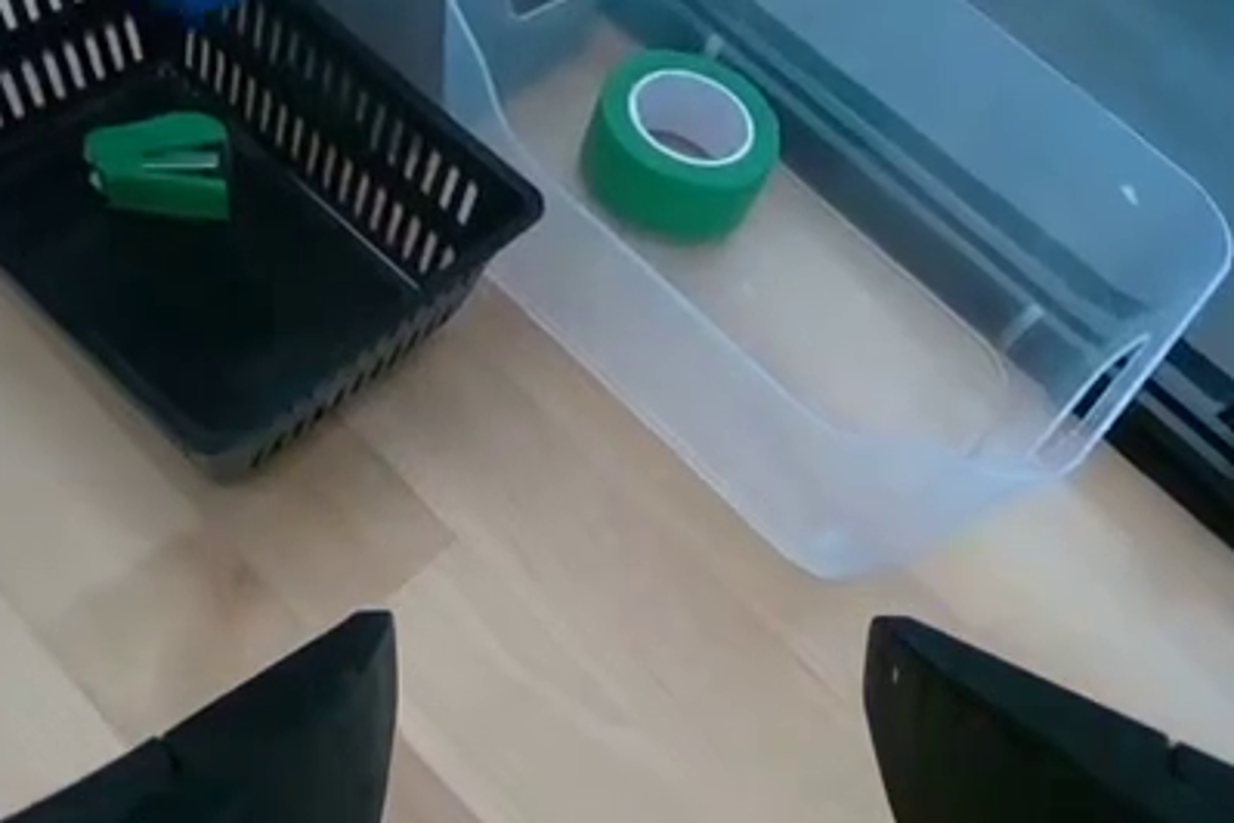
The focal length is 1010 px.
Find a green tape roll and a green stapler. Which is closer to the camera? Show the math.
Green tape roll: pixel (681, 140), depth ≈ 34.5 cm
Green stapler: pixel (156, 165), depth ≈ 28.4 cm
Comparison: 28.4 < 34.5
Closer to the camera: green stapler
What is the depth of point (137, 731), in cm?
23.1
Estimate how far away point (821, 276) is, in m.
0.345
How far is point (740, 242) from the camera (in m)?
0.344
